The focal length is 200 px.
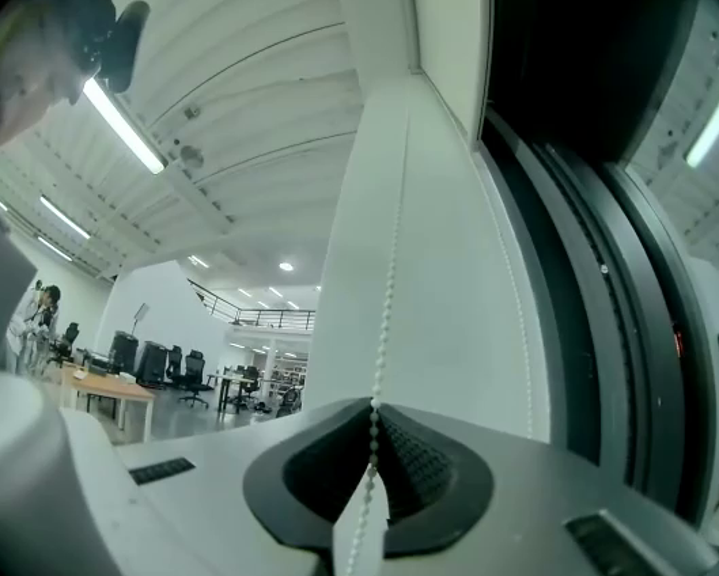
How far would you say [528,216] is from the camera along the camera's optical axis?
0.193 m

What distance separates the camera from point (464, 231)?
23.2 centimetres

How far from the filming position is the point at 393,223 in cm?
25.7

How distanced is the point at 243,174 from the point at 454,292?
195.6cm

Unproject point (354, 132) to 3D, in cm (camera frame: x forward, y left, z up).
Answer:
(116.5, 5.1, 100.8)

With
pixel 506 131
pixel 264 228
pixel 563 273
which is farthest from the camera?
pixel 264 228

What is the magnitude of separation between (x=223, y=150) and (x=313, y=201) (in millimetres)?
853

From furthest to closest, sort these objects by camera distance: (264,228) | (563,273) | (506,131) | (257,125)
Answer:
(264,228), (257,125), (506,131), (563,273)

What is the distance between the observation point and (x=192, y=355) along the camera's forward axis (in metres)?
3.231

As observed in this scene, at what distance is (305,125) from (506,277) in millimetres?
1506

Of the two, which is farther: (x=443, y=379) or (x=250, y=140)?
(x=250, y=140)

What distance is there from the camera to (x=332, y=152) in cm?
131.5

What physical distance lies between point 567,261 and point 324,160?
5.239ft

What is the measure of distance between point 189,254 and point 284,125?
7.334 feet

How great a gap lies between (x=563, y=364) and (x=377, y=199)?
11.67 inches

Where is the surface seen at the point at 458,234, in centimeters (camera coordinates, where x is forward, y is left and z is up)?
(23.3, -12.1, 6.8)

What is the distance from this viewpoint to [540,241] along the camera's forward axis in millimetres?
176

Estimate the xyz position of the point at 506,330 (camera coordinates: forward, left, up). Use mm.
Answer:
(174, -148, -42)

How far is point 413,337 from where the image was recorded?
0.200 metres

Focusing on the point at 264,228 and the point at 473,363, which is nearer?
the point at 473,363

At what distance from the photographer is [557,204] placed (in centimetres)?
15.6

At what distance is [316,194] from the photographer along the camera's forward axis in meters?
1.674
